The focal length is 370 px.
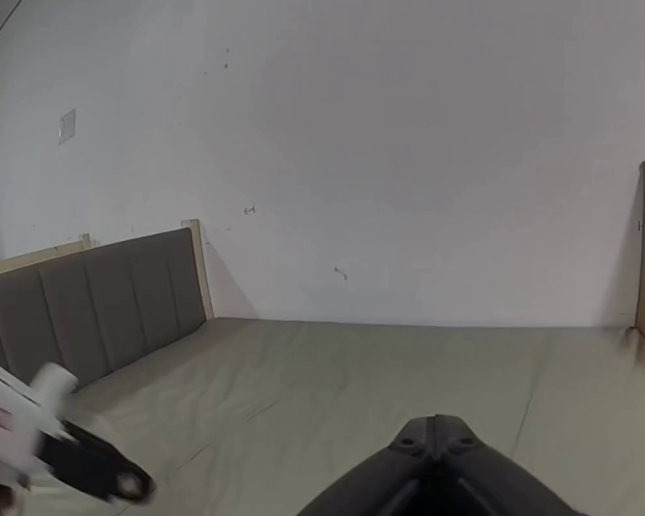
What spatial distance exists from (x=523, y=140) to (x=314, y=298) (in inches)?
32.71

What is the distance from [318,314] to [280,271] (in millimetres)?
199

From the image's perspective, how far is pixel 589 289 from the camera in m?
0.855

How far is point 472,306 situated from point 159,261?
1.042 meters

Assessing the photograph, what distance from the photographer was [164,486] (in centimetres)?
51.6

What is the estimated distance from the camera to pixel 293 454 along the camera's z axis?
1.897 ft

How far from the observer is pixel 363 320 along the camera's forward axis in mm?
1192

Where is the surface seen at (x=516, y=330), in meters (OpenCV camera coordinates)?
(0.548, 0.210, 0.932)

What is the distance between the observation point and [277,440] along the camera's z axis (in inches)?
24.53

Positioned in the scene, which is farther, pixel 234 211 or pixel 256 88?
pixel 234 211

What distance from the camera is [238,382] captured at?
871 mm

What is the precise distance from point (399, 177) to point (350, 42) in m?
0.466

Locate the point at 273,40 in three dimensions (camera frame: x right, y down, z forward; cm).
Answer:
(-21.1, -74.0, 115.0)

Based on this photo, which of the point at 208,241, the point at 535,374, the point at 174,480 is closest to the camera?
the point at 174,480

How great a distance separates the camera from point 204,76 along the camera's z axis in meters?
1.298

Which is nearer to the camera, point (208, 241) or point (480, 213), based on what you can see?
point (480, 213)

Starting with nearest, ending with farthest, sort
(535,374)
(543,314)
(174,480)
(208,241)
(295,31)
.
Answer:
1. (174,480)
2. (535,374)
3. (543,314)
4. (295,31)
5. (208,241)

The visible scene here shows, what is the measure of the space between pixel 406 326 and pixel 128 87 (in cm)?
160.4

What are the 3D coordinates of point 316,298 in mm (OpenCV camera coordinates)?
(-22, 137, 1247)

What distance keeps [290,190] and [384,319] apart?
51.8 centimetres

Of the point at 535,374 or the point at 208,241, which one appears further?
the point at 208,241

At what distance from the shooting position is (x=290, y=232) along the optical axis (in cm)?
124.4

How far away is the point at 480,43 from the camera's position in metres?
0.870
